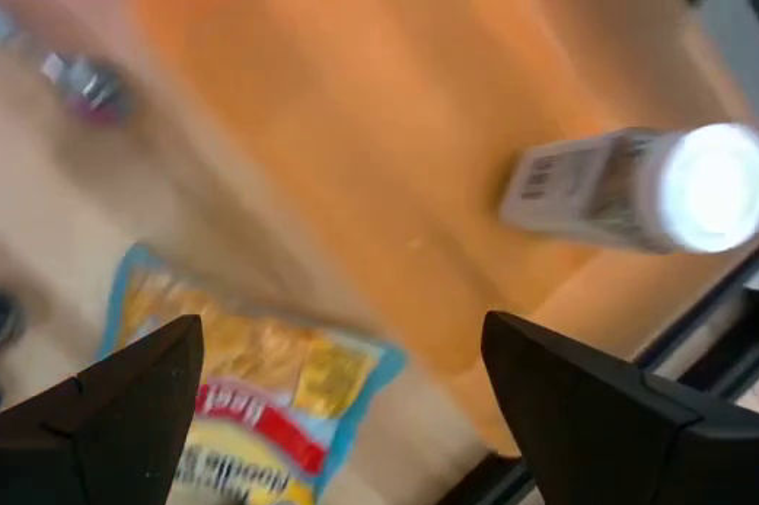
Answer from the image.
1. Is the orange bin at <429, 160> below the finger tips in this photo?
Nope
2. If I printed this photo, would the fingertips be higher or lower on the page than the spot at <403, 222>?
Lower
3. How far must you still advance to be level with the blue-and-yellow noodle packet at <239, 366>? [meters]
Around 0.090 meters
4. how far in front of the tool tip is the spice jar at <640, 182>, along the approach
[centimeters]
Around 8.0 centimeters
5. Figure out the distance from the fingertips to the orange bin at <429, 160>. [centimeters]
Around 17.7 centimeters
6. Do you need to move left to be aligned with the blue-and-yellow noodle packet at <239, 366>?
Yep
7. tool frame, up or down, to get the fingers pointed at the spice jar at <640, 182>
Up
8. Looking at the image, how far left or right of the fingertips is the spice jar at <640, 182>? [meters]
0.114 meters to the right
